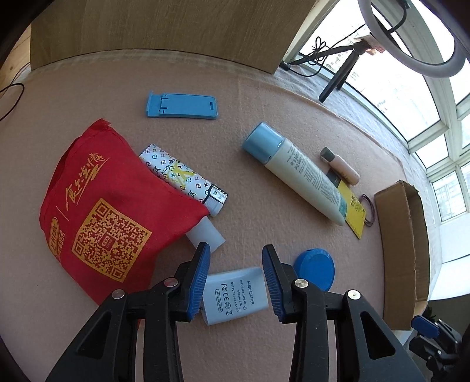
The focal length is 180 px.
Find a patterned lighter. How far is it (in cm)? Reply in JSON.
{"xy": [182, 179], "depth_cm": 13.7}
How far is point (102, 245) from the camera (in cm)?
7.1
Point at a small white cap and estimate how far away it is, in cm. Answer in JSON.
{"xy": [205, 233], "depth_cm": 12.9}
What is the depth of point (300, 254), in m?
0.163
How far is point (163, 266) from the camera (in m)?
0.120
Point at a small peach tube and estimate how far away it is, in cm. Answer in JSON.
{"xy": [340, 165], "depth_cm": 21.6}
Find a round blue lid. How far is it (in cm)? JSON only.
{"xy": [314, 269], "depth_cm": 14.8}
